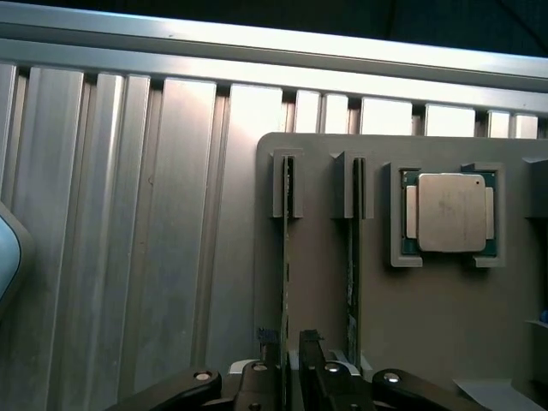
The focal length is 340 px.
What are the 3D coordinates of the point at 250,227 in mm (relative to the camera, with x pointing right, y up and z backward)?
(-13, -10, -198)

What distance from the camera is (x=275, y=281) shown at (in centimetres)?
19.3

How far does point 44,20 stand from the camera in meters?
0.200

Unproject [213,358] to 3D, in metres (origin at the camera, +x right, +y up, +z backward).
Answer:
(-0.035, -0.086, -0.195)

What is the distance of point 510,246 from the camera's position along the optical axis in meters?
0.196

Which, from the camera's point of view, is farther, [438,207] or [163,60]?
[163,60]

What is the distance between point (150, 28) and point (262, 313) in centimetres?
18.3

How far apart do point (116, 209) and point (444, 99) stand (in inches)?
8.28

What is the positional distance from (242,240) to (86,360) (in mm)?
115

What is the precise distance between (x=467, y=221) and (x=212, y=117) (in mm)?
156

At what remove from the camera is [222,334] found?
195 millimetres

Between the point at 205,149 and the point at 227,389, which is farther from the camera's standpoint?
the point at 205,149

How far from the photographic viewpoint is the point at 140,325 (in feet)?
0.640

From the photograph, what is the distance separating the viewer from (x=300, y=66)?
0.207 m

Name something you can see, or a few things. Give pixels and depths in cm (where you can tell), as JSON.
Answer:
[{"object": "ram", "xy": [285, 257]}, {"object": "processor", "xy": [450, 211], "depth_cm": 18.1}]

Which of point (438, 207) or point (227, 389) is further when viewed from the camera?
point (438, 207)

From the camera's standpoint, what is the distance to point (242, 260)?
197 millimetres

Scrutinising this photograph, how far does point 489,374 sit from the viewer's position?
0.193m
